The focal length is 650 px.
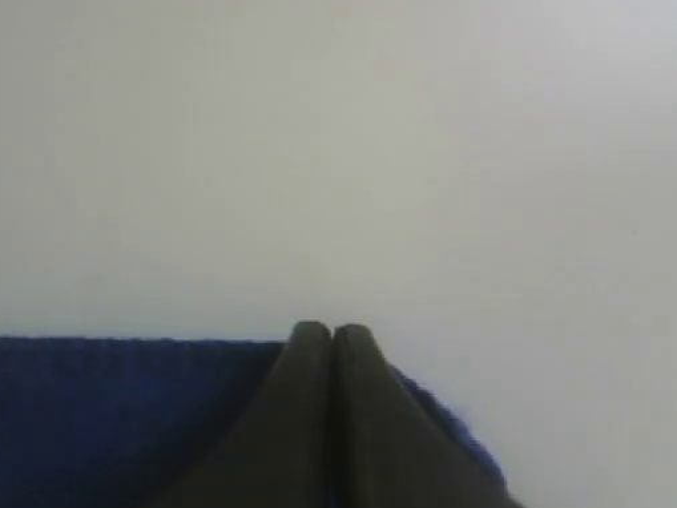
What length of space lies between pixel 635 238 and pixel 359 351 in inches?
2.59

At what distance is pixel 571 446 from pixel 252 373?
63 millimetres

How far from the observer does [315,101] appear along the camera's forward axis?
0.12m

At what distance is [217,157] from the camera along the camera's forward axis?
11.8cm

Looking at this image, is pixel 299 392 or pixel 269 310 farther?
pixel 269 310

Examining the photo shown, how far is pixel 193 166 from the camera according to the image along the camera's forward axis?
118mm

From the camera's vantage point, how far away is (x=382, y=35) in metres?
0.12

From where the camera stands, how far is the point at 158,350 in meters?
0.12

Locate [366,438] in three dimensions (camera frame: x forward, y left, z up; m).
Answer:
(0.082, -0.003, -0.022)

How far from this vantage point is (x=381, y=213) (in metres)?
0.12

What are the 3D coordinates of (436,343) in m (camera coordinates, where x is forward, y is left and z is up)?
(0.126, -0.019, -0.017)

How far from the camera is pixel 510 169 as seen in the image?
12.9 centimetres

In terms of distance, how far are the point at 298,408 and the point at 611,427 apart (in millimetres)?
74

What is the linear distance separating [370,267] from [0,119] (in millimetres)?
70

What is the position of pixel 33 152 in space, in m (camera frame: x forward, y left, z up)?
(0.113, 0.053, 0.018)

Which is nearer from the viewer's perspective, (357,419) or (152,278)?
(357,419)

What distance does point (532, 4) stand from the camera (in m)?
0.13

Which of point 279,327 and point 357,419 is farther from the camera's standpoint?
point 279,327

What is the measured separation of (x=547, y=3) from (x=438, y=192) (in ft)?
0.15

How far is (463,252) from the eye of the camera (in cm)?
12.7

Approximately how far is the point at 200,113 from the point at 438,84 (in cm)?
4.6
